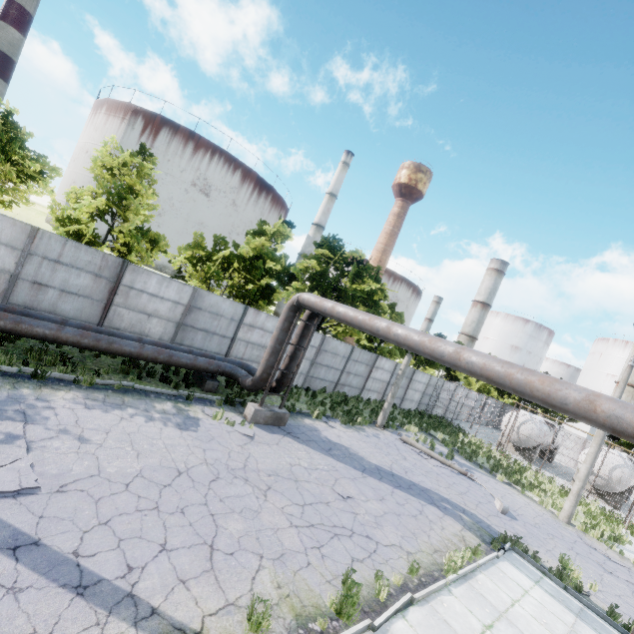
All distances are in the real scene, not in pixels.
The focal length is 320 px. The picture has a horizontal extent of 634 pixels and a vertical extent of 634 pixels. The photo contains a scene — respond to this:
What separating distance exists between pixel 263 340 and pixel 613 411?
14.9 meters

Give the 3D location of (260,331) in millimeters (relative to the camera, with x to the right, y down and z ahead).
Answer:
(-3133, 823, 17598)

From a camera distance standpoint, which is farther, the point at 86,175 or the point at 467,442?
the point at 86,175

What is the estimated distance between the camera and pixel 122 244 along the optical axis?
1605 centimetres

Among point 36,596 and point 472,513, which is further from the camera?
point 472,513

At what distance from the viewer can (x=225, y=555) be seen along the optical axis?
586cm

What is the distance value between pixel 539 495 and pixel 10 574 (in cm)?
2328

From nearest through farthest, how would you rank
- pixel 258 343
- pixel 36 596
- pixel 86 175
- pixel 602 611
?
pixel 36 596, pixel 602 611, pixel 258 343, pixel 86 175

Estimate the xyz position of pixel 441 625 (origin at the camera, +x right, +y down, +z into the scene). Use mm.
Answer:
(2486, 6144, 6350)

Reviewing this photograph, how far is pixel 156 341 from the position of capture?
12.6m

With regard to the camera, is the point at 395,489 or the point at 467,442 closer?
the point at 395,489

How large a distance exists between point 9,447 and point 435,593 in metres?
9.43

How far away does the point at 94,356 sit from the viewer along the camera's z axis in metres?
12.0

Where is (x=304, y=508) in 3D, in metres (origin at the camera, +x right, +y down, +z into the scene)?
(-0.33, 4.94, 8.23)

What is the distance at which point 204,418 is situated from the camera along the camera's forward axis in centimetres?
1082

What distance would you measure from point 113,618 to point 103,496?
234cm

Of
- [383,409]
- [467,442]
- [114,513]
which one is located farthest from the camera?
[467,442]

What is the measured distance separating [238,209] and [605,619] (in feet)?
265

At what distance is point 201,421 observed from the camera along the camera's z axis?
10.5 meters

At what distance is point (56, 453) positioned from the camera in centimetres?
659

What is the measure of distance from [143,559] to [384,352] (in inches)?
1035

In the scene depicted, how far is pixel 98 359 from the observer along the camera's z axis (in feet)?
39.2

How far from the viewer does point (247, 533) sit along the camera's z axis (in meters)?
6.60
